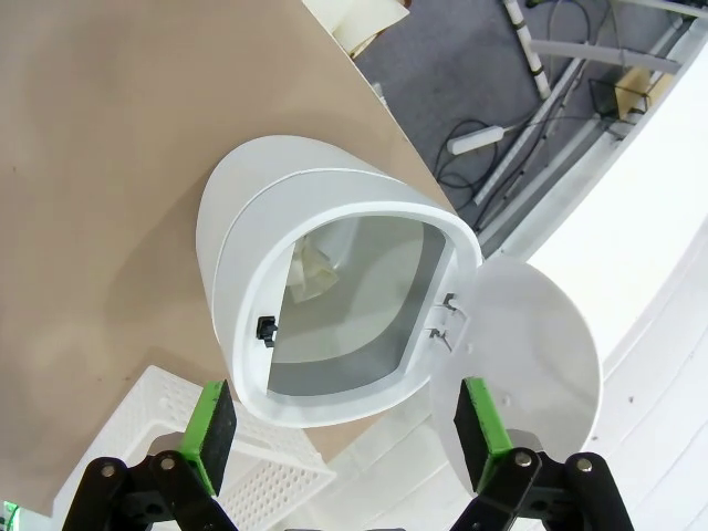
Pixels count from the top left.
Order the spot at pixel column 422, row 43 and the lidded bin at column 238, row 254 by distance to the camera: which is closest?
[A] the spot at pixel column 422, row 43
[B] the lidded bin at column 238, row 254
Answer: [B]
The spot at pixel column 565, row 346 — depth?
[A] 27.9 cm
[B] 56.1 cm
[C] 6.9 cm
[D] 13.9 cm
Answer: [D]
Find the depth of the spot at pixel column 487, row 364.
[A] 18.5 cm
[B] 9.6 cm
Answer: [A]
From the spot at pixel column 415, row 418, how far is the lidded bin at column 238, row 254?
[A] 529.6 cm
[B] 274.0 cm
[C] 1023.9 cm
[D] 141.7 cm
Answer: [D]
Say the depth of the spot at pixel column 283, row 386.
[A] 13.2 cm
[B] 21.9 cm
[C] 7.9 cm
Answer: [B]
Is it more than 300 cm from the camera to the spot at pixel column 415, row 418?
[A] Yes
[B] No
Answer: [B]
